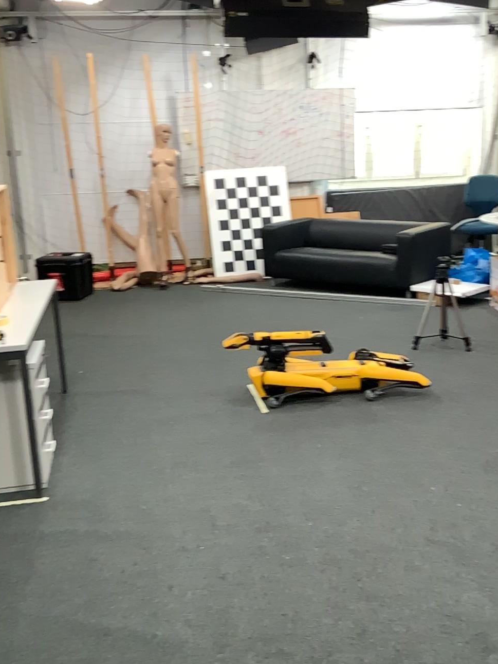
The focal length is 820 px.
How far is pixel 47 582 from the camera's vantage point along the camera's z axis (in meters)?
3.08

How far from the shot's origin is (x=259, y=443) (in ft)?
14.1

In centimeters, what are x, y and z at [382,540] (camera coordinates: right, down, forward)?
(53, 83, 325)

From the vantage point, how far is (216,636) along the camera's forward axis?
8.85ft

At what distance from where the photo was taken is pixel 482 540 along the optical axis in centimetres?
320

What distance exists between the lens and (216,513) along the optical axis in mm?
3557

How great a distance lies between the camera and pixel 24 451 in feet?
12.6

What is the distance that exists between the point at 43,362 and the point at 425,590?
270 cm

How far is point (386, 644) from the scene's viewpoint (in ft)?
8.55

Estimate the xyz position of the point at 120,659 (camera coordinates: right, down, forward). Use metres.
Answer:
(-0.40, 1.02, 2.62)

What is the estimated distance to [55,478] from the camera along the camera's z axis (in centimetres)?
401

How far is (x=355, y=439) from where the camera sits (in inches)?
169

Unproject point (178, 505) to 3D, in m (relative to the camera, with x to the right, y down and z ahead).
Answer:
(-0.31, 0.76, 3.65)
